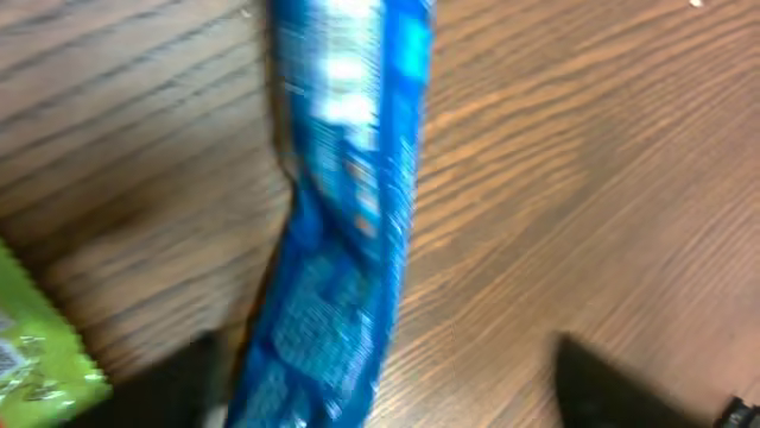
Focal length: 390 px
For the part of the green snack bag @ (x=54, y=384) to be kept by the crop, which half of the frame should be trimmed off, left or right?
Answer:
right
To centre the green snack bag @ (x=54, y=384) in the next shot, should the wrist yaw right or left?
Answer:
left
